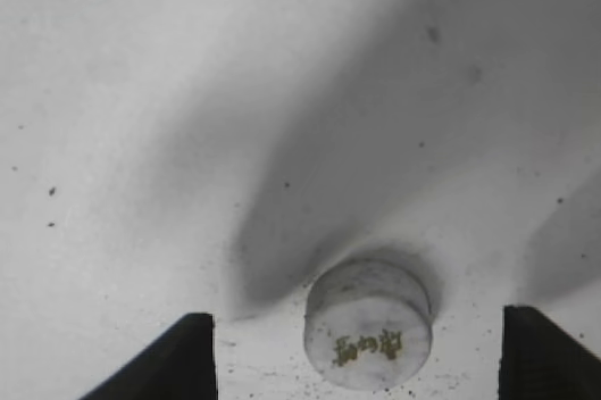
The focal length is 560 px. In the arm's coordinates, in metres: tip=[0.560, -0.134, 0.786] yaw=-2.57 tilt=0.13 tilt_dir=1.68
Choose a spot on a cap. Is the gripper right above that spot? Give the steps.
Cap: at (367, 324)
Spot straight below the gripper: (361, 351)
Gap right in the image: about 0.001 m
Gap up in the image: about 0.008 m
Image right, in the arm's axes = (cos(yaw), sin(yaw)) = (cos(-2.57), sin(-2.57)) = (-0.841, -0.541)
Image up, in the arm's axes = (-sin(yaw), cos(yaw)) = (0.541, -0.841)
Move = gap right * image right + gap up * image up = 0.001 * (-0.841, -0.541) + 0.008 * (0.541, -0.841) = (0.003, -0.007) m
Goal = tip + move = (0.560, -0.134) + (0.003, -0.007) = (0.563, -0.141) m
Length of the move = sqrt(0.003^2 + (-0.007)^2) = 0.008 m
Lined up (within 0.02 m)? 0.008 < 0.02, so yes
